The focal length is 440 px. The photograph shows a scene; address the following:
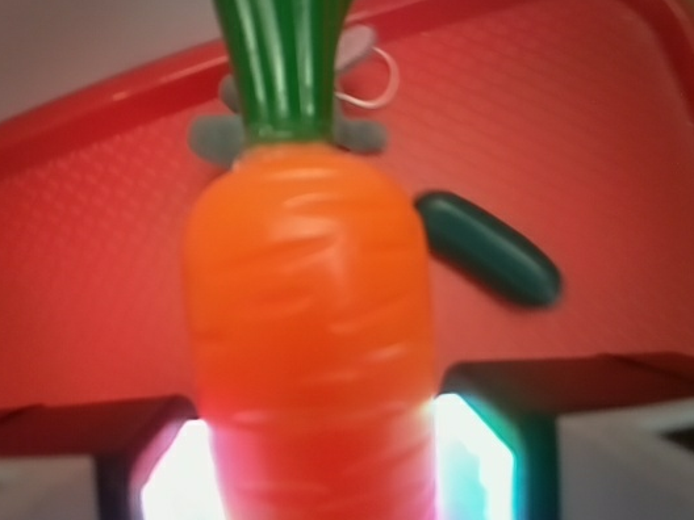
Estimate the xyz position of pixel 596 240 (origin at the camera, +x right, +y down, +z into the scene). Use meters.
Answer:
(0.118, -0.009, 0.206)

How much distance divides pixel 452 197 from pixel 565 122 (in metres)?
0.078

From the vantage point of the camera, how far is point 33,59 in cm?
19.0

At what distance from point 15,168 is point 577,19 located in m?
0.282

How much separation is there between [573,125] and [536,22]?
54mm

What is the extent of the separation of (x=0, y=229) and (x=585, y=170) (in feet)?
0.912

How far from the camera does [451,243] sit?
184mm

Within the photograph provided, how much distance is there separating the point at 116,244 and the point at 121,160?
0.039m

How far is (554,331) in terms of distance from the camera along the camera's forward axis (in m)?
0.201

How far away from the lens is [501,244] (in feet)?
0.596

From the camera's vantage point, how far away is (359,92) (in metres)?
0.202

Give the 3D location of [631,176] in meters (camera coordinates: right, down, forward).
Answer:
(0.138, -0.041, 0.210)

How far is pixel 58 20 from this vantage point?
193 mm

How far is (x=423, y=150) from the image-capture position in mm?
203

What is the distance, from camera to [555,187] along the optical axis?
0.206 meters

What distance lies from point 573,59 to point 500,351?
0.479 feet

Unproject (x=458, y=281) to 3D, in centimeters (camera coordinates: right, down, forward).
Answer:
(5.0, 1.0, 19.9)

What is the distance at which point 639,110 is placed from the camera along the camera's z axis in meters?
0.213
